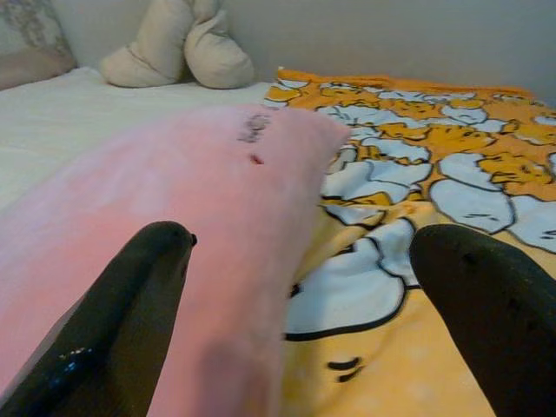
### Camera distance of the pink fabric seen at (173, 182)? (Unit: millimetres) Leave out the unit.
189

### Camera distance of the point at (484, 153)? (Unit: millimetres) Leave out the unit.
640

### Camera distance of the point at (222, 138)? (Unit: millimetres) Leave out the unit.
234

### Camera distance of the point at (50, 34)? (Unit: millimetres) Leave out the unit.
1239

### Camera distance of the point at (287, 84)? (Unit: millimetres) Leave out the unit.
1078

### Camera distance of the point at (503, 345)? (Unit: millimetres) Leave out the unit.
70

